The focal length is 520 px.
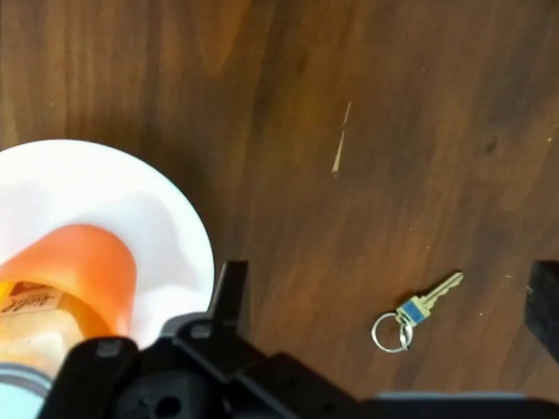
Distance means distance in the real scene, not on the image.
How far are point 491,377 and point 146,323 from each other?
0.763 feet

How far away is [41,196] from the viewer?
271 mm

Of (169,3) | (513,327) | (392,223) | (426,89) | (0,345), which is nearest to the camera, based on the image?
(0,345)

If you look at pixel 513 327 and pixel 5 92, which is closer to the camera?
pixel 5 92

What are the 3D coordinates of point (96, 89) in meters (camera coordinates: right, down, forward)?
(-0.093, -0.062, 0.269)

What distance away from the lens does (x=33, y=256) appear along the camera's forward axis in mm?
237

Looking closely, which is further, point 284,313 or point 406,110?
point 284,313

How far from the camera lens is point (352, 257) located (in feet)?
1.019

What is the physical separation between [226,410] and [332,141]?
20.5cm

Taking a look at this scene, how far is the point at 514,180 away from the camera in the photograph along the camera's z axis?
0.299 metres

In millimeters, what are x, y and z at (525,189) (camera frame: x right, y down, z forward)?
(145, -12, 302)

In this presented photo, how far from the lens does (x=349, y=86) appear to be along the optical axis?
0.903 ft

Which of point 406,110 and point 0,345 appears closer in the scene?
point 0,345

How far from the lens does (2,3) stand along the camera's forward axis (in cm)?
25.3

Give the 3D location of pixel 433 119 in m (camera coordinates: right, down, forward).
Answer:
(0.085, -0.050, 0.284)

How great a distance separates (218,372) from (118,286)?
167 mm

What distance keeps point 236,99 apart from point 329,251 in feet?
0.342

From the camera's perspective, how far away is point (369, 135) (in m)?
0.285

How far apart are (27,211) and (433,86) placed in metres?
0.225

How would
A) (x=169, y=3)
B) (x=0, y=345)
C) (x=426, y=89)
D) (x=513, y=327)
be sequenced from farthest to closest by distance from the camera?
1. (x=513, y=327)
2. (x=426, y=89)
3. (x=169, y=3)
4. (x=0, y=345)

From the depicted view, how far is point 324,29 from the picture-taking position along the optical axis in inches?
10.43

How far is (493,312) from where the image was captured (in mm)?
330

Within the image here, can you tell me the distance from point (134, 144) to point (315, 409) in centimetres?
22.3
